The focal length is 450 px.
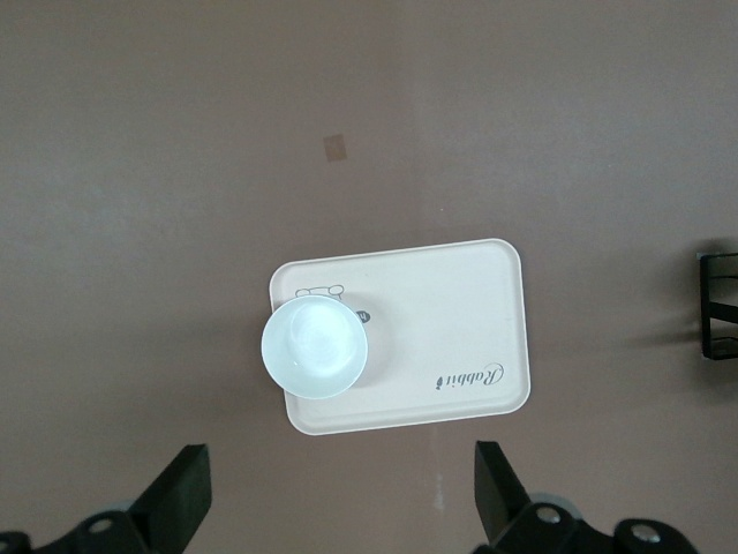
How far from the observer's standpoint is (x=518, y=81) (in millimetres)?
523

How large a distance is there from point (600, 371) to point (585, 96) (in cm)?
33.5

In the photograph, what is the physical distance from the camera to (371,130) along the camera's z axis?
0.53m

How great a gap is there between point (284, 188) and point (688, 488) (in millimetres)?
642

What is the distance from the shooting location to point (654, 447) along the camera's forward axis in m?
0.57

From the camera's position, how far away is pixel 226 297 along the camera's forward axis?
550 millimetres

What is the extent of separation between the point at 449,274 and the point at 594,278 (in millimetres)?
180

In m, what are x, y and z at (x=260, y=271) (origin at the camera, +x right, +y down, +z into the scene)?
(-0.138, -0.012, 0.547)

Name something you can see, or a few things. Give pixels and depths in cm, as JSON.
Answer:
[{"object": "bowl", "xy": [313, 346], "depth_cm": 54.1}, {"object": "tray", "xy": [460, 335], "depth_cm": 55.3}]

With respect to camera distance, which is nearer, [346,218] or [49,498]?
[346,218]

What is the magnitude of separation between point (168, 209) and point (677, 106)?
0.62 meters

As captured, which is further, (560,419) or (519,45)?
(560,419)

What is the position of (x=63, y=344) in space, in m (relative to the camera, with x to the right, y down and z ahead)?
(-0.388, 0.079, 0.557)

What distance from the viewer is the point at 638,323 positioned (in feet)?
1.81

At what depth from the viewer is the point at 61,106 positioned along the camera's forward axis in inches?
20.75

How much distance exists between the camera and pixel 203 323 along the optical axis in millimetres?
554

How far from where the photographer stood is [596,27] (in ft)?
1.69
